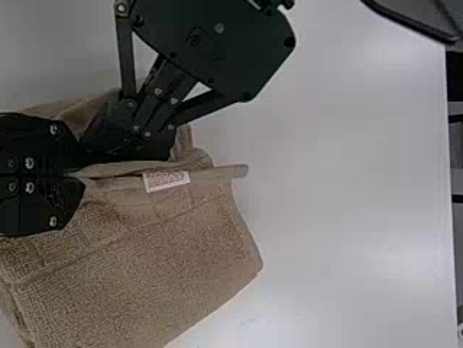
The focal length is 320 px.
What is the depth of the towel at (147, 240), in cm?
23.9
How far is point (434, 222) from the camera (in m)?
0.49
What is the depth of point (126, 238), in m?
0.23
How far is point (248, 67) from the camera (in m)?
0.17
